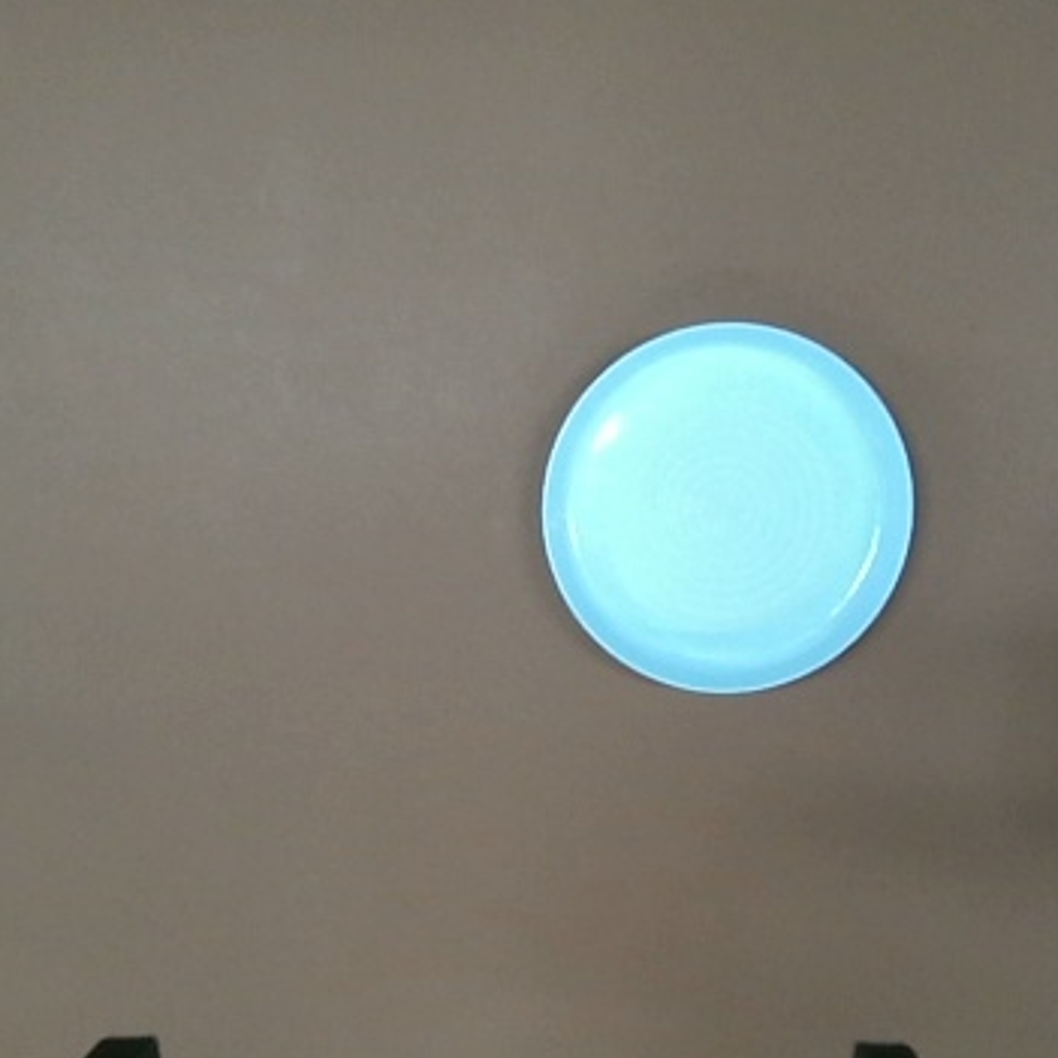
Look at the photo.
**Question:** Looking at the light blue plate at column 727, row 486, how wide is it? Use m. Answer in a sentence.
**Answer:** The breadth of the light blue plate at column 727, row 486 is about 0.185 m.

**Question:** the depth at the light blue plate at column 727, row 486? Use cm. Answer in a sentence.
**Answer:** The light blue plate at column 727, row 486 is at a depth of 59.8 cm.

